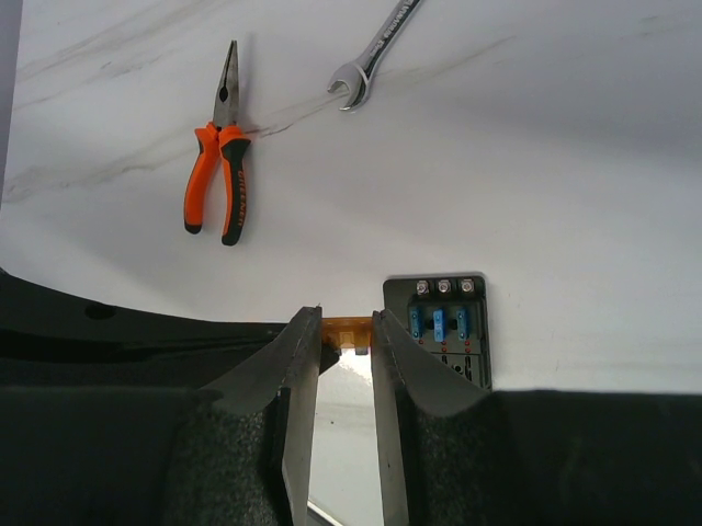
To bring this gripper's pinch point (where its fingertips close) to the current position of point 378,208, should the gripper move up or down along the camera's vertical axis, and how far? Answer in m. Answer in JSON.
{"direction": "up", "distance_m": 0.059}

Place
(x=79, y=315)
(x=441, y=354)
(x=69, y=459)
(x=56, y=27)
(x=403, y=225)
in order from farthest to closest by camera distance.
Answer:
(x=56, y=27) → (x=403, y=225) → (x=441, y=354) → (x=79, y=315) → (x=69, y=459)

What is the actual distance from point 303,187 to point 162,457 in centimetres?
31.5

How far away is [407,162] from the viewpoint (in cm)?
29.5

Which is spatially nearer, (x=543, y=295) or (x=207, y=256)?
(x=543, y=295)

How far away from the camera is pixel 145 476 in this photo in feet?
0.097

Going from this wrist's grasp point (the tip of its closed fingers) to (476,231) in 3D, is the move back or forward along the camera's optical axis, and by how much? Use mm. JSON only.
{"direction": "forward", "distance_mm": 130}

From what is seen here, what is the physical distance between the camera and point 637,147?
234 mm

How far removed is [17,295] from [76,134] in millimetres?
415

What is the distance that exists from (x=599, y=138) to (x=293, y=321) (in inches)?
8.45

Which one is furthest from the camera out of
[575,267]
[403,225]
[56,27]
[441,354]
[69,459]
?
[56,27]

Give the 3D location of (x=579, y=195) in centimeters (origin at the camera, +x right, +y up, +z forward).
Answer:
(13.1, 4.1, 25.0)

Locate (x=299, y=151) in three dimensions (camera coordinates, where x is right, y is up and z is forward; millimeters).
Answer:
(-42, 89, 334)

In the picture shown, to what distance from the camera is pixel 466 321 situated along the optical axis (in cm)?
26.6

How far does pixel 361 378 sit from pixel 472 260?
0.409 ft

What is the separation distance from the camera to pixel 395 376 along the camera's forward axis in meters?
0.086

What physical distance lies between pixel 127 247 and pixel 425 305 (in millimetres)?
327

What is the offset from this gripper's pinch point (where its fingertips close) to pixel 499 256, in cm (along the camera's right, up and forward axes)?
(9.8, 2.4, 12.5)

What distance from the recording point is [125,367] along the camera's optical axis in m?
0.135

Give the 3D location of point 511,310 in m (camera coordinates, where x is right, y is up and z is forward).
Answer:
(0.100, -0.028, 0.274)

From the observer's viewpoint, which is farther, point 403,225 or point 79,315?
point 403,225

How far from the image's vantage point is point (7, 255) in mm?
562

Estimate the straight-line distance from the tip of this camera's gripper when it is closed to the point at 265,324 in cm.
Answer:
2.8

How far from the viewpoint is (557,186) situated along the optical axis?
25.4 centimetres

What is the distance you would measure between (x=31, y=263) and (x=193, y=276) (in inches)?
11.43

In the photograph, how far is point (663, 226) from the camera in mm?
233

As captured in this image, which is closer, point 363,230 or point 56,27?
point 363,230
